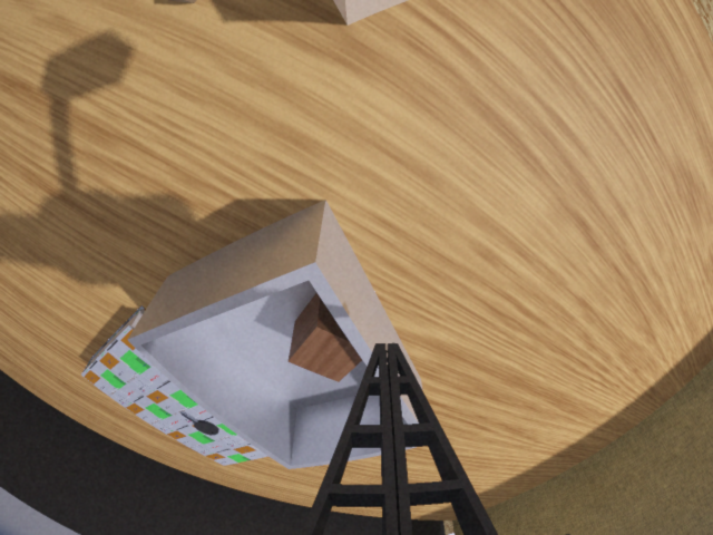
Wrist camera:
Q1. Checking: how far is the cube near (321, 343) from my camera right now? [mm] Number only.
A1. 196

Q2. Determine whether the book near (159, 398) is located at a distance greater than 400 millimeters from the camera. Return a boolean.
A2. False

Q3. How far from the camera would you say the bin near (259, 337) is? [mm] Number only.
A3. 247

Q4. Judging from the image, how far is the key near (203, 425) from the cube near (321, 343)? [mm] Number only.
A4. 197

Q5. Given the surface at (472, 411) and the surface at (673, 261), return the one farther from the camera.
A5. surface at (472, 411)

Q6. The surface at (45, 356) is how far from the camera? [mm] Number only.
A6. 286

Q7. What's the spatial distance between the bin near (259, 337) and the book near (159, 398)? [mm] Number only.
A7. 138

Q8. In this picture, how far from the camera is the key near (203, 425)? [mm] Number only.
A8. 287

